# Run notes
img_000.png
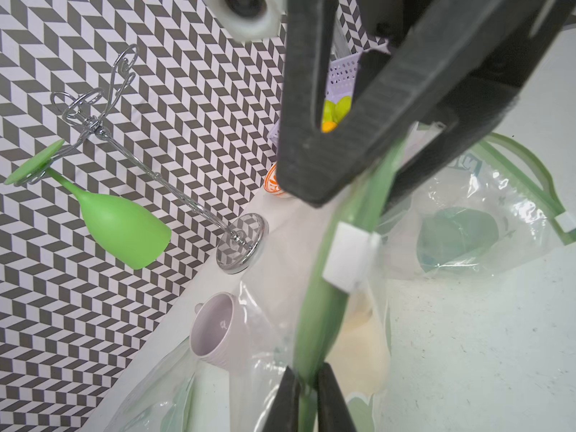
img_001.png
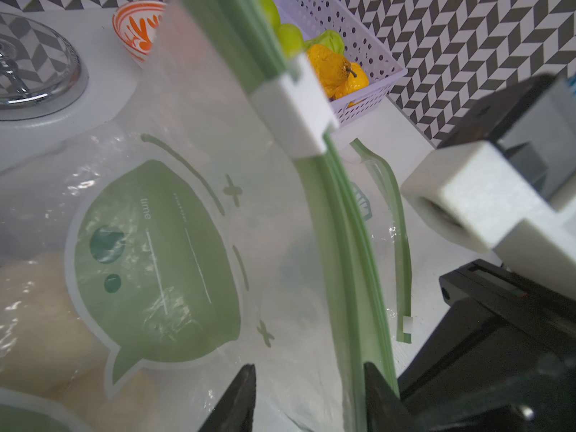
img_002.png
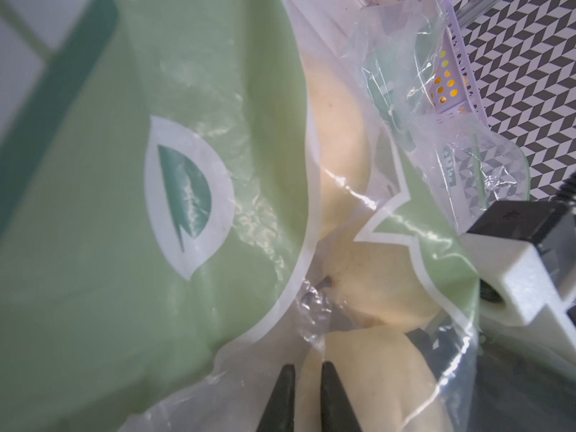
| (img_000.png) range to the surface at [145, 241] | 35.8 centimeters |
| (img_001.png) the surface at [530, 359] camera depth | 8.0 centimeters |
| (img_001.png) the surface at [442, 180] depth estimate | 7.6 centimeters |
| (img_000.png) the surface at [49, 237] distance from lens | 46.5 centimeters |
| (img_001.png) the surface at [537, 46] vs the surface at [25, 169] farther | the surface at [537, 46] |
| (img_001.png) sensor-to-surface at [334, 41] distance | 41.3 centimeters |
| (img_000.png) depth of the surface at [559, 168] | 27.6 centimeters |
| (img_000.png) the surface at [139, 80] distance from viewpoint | 50.1 centimeters |
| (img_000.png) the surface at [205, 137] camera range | 59.2 centimeters |
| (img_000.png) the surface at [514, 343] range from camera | 21.5 centimeters |
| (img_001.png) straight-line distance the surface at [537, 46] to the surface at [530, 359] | 54.5 centimeters |
